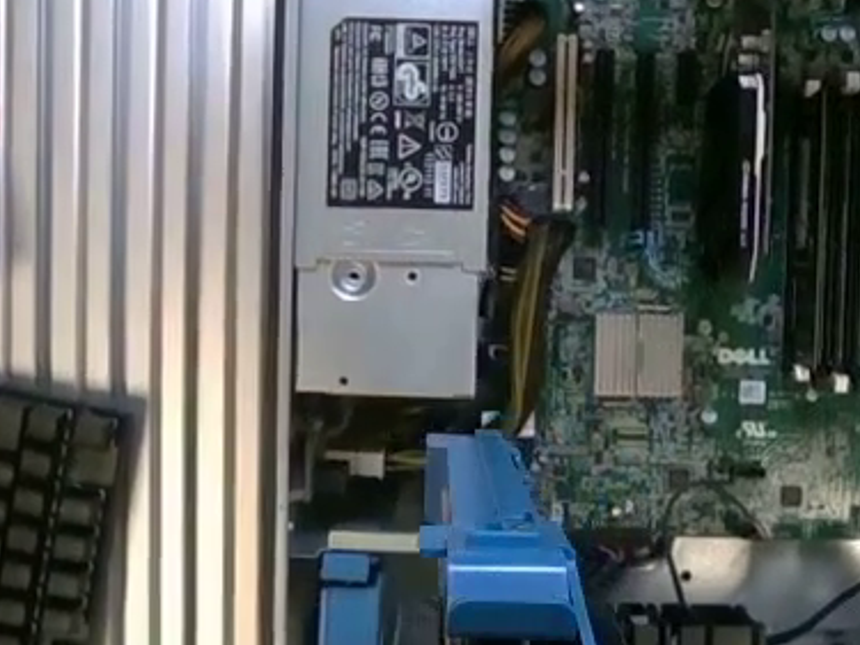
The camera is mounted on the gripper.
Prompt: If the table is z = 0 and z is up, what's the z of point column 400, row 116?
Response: It's 16.4 centimeters up.

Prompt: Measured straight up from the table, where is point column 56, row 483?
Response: Its height is 3.1 centimeters.

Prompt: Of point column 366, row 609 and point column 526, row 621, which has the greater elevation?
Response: It's point column 526, row 621.

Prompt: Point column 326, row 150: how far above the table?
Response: It's 16.5 centimeters up.

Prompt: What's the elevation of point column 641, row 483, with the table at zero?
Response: It's 1.6 centimeters up.

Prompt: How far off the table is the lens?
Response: It's 47.8 centimeters up.

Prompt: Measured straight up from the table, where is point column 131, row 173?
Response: Its height is 0.0 centimeters.

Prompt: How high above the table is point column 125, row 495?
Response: Its height is 0.0 centimeters.

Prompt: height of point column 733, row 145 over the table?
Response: It's 7.5 centimeters up.

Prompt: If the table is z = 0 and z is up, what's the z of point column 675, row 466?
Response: It's 1.5 centimeters up.

